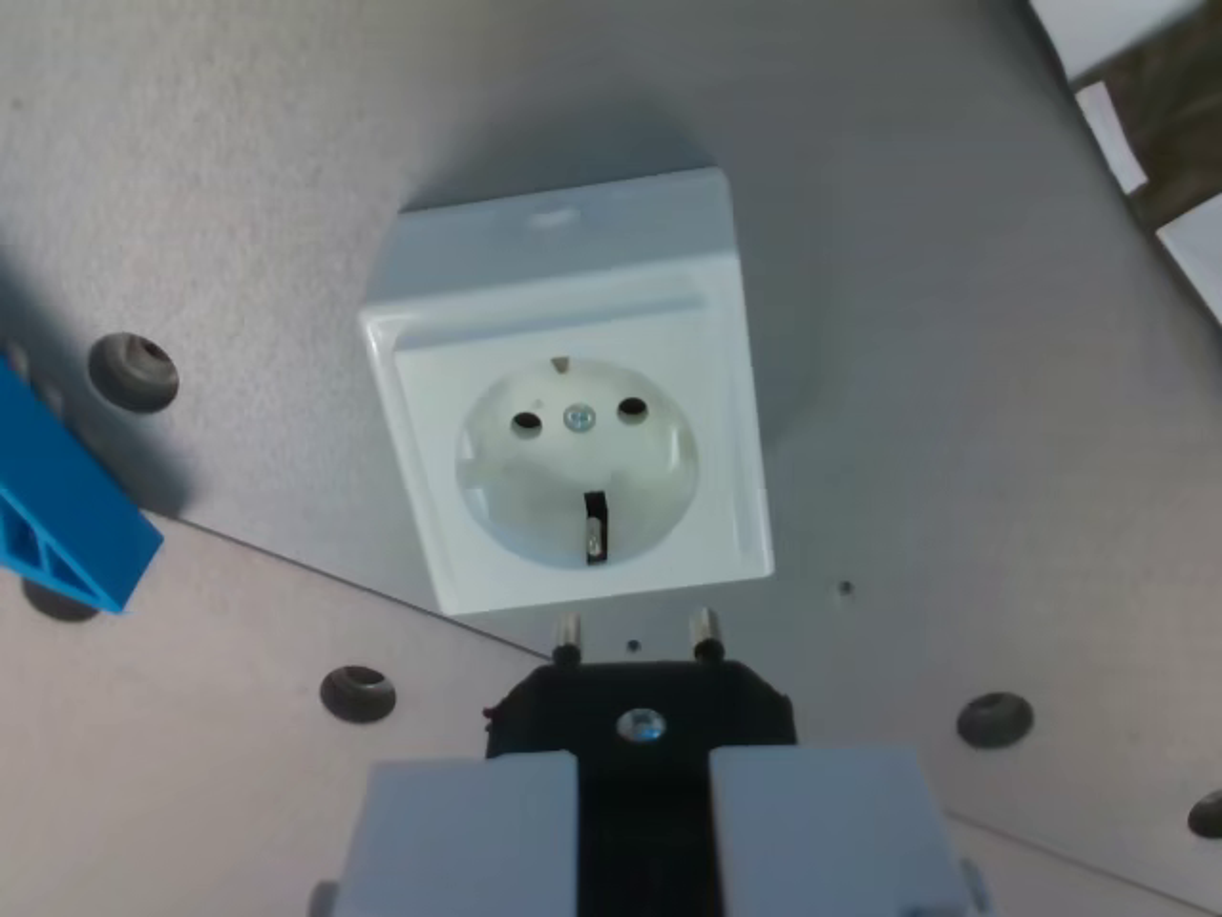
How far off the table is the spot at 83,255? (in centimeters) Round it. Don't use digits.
Zero centimetres

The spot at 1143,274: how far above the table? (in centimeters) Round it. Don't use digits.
Zero centimetres

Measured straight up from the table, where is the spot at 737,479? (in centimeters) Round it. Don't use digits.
Five centimetres

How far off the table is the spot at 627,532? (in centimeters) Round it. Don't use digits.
Four centimetres

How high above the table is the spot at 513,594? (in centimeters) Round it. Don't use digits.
Five centimetres

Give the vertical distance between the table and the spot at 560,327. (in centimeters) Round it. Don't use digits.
Five centimetres

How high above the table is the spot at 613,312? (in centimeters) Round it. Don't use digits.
Five centimetres

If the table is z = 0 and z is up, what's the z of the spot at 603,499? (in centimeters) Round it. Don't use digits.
Three centimetres

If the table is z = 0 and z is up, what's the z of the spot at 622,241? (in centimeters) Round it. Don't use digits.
Three centimetres

